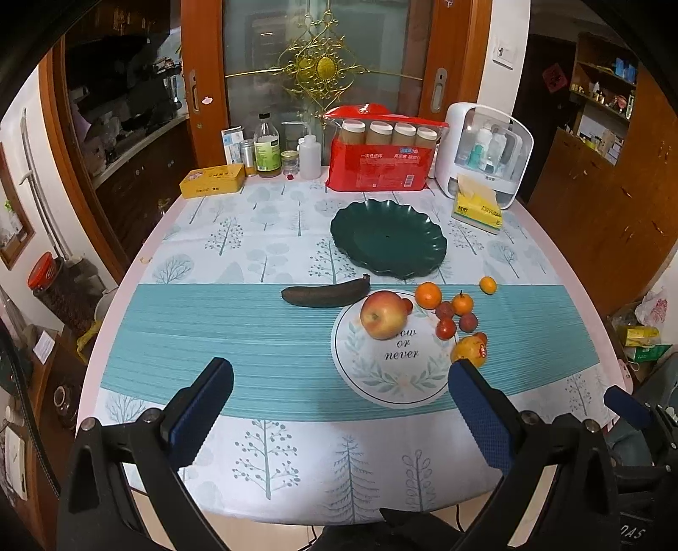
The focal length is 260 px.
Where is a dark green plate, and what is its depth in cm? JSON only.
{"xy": [387, 237], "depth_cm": 52.8}
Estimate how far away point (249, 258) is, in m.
0.478
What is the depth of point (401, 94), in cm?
63.8
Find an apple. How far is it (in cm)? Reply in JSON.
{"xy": [382, 313], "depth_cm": 34.8}
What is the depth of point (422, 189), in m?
0.699
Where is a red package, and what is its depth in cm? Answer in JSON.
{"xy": [361, 167], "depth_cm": 59.4}
